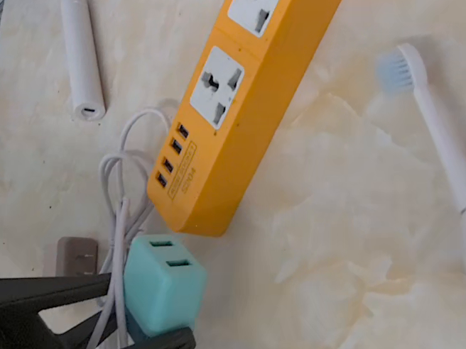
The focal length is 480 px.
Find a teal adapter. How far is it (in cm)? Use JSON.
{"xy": [163, 274], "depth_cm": 21.2}
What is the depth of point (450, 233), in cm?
19.4
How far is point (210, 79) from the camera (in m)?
0.250
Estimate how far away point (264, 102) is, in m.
0.246
